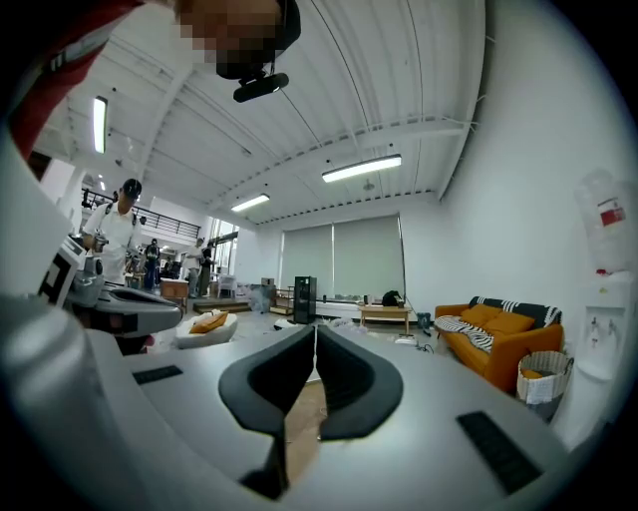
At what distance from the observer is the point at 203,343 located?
1313 mm

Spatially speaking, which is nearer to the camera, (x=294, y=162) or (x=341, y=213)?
(x=294, y=162)

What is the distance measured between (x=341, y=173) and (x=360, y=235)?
189.1 centimetres

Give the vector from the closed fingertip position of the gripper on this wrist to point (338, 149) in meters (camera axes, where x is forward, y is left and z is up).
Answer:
(1.701, -0.258, 1.491)

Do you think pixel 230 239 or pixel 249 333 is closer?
pixel 249 333

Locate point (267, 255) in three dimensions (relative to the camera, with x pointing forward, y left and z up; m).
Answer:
(4.612, 1.664, -0.059)

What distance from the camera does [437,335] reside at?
1.925 meters

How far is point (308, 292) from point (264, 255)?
2.323 meters

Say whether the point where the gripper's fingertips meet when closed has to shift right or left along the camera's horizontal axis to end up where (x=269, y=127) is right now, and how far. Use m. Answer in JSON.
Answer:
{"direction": "left", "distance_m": 0.643}

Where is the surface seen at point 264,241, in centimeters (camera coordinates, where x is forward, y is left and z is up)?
(474.5, 181.9, 43.1)

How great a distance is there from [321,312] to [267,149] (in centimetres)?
351.7

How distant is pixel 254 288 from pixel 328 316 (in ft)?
7.065

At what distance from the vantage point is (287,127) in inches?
61.88

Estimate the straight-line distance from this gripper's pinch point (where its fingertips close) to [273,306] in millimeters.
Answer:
4229

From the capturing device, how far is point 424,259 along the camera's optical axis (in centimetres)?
280.7

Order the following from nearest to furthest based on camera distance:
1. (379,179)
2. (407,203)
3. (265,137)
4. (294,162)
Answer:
(265,137) < (294,162) < (379,179) < (407,203)

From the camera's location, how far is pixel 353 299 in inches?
136.73

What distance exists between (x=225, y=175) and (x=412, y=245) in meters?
4.048

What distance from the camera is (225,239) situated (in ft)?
19.014

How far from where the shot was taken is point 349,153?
6.223ft

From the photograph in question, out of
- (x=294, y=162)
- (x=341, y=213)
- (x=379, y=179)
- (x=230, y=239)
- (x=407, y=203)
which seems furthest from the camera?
(x=230, y=239)

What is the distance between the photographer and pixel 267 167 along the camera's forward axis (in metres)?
2.293

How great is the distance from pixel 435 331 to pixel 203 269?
5.685 m

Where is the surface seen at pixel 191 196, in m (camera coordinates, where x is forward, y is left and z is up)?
(2.899, 3.156, 1.429)

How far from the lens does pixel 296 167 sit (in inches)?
82.95

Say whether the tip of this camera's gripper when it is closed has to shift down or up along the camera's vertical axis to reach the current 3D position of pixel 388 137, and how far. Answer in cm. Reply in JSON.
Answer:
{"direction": "up", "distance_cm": 151.4}

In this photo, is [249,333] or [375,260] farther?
[375,260]
